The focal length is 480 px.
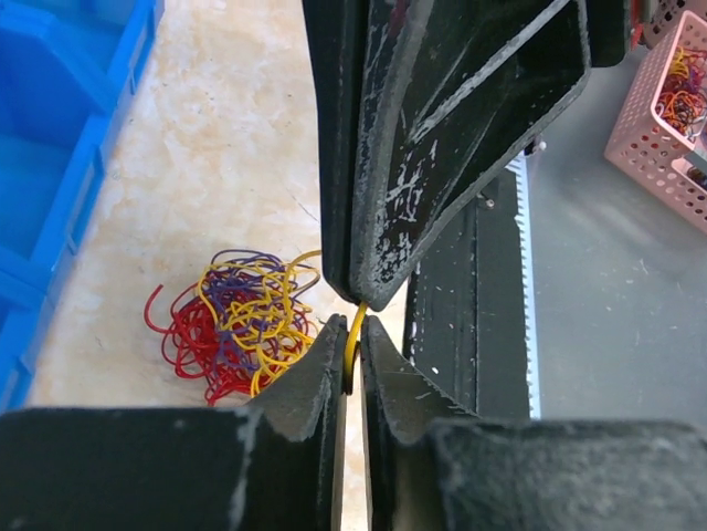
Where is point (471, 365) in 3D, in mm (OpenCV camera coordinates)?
(104, 89, 424)

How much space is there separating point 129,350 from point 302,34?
0.383 meters

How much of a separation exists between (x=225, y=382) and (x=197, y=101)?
0.267 meters

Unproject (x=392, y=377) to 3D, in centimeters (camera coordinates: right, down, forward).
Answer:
(0.7, 2.1, 9.1)

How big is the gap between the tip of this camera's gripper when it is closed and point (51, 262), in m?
0.236

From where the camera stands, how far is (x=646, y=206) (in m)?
0.603

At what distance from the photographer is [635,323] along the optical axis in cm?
51.1

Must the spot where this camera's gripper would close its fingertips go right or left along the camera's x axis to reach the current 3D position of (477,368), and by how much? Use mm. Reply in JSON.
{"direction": "right", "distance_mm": 109}

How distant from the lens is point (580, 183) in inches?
22.80

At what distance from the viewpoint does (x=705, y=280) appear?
0.580 m

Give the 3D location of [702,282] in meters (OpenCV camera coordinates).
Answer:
(0.425, 0.021, 0.575)

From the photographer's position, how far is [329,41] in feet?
0.309

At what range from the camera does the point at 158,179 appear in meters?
0.400

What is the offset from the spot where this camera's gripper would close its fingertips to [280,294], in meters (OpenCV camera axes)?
(-0.052, 0.001, 0.189)

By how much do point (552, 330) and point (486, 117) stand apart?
403 mm

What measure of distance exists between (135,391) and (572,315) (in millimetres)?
408

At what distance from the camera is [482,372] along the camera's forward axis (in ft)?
1.380

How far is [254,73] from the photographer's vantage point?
0.484 m

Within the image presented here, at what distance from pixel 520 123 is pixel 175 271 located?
1.031ft

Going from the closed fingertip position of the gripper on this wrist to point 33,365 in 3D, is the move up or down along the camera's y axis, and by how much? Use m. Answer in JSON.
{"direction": "down", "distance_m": 0.042}

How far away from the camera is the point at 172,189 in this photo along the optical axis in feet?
1.316

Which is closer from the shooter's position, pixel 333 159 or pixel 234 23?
pixel 333 159

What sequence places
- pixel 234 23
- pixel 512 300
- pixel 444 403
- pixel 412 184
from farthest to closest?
pixel 234 23, pixel 512 300, pixel 412 184, pixel 444 403

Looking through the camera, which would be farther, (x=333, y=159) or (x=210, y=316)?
(x=210, y=316)

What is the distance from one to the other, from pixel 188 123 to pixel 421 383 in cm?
40.7

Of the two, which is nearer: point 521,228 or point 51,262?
point 51,262

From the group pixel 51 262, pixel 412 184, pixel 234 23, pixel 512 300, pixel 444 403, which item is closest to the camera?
pixel 444 403
